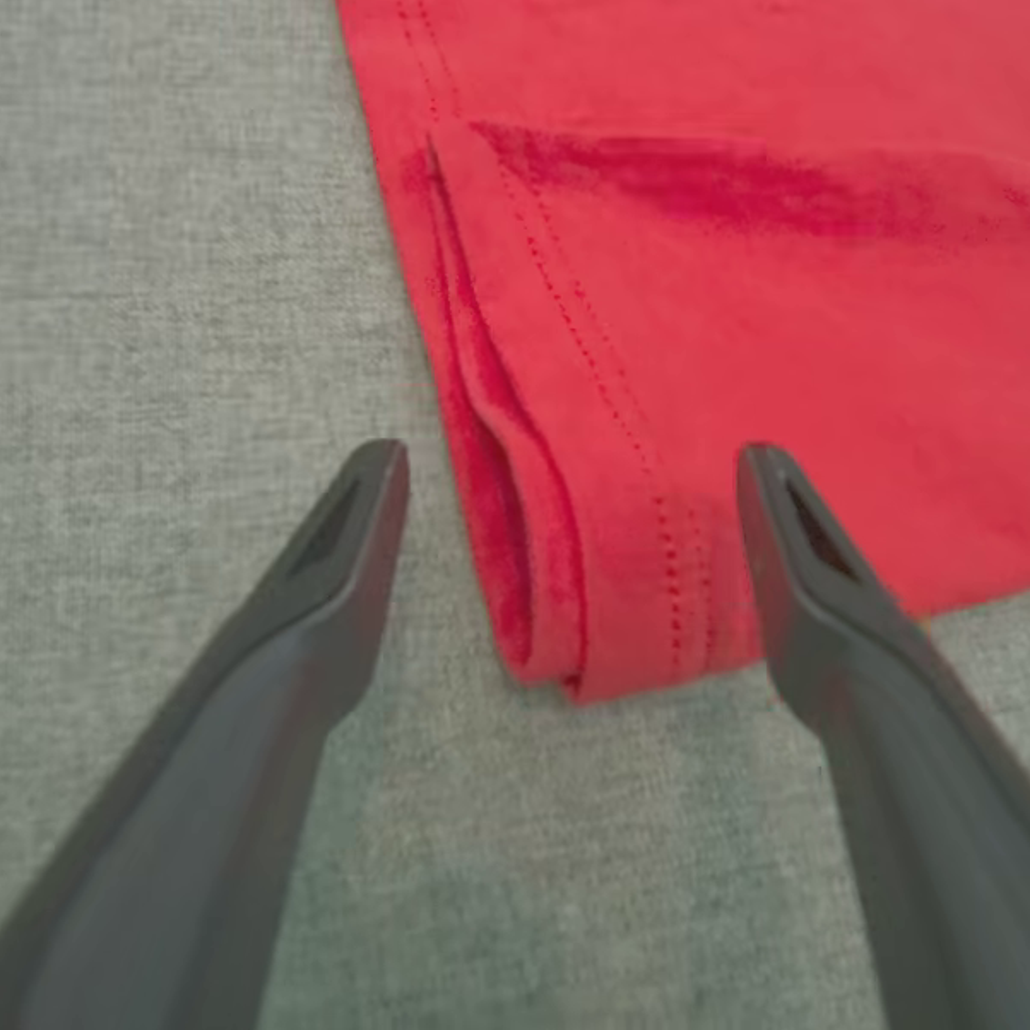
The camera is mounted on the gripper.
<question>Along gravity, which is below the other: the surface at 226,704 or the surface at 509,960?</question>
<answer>surface at 509,960</answer>
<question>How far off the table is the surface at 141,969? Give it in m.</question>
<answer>0.05</answer>
